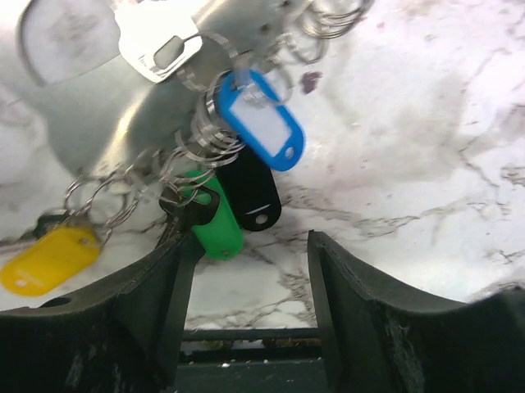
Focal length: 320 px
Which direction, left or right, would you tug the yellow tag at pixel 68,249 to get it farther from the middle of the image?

left

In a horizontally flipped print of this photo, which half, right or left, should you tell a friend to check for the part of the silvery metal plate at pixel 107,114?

right

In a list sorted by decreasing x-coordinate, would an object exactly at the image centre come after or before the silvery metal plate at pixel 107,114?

before

